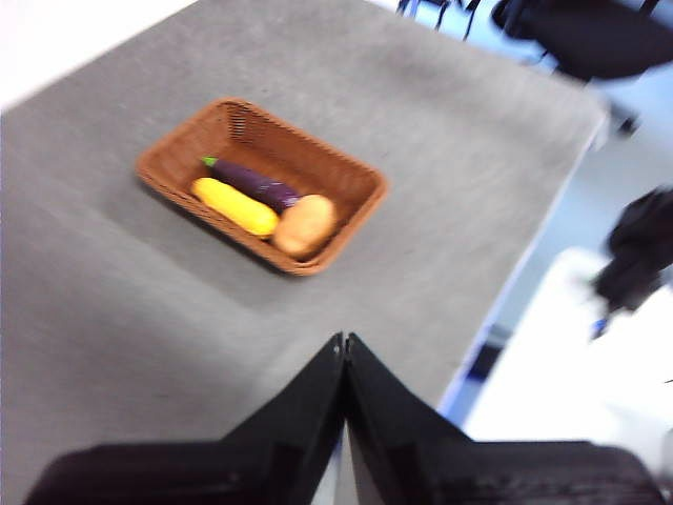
the potato at pixel [306, 226] grip opening - 60 millimetres
estimated width of the yellow vegetable at pixel [235, 206] - 39 millimetres
measured distance the potato at pixel [306, 226] to the yellow vegetable at pixel [235, 206] - 98 millimetres
